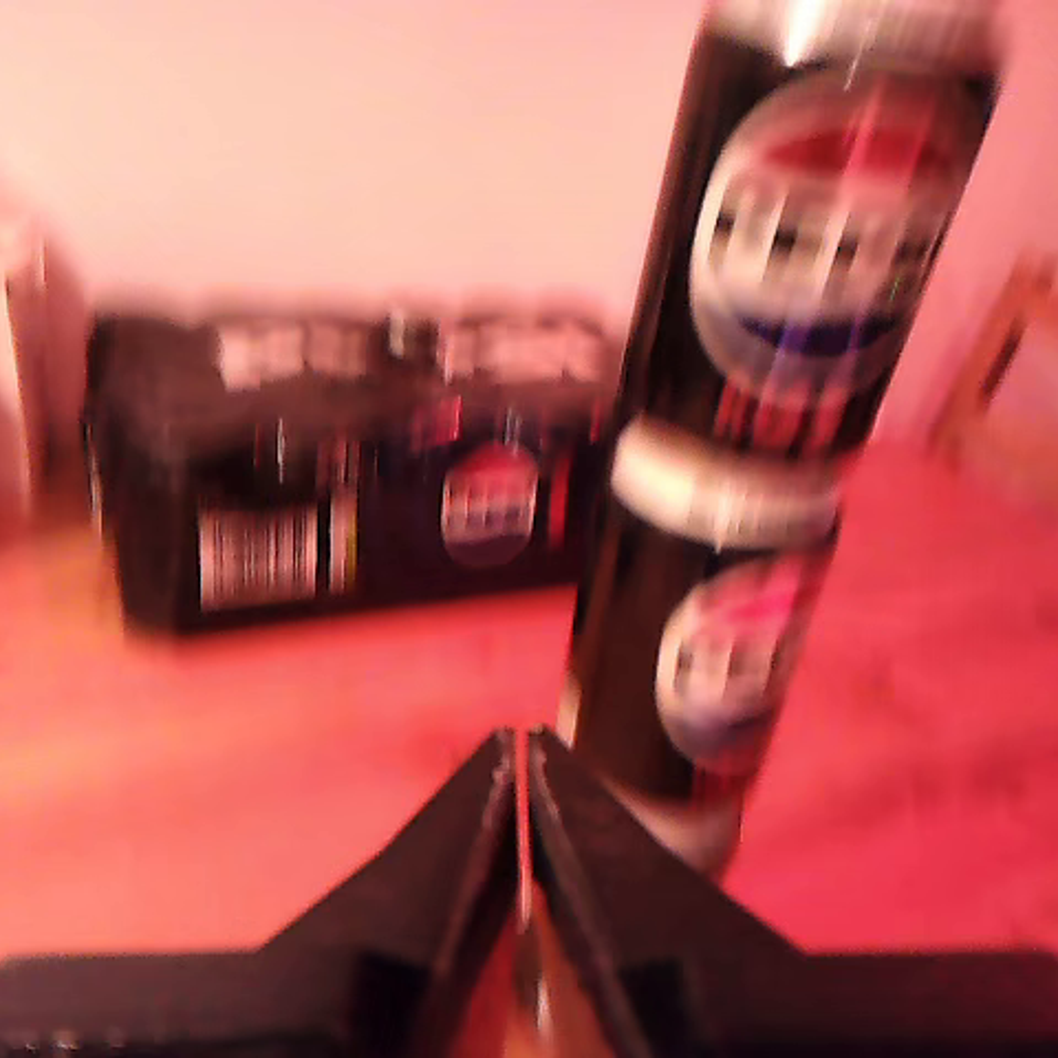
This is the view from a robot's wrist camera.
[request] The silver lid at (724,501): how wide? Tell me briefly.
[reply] 2.3 cm wide.
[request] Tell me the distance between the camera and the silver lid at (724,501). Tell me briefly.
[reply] 24.0 cm from the camera.
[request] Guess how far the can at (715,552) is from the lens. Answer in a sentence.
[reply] The camera is 24.6 cm from the can at (715,552).
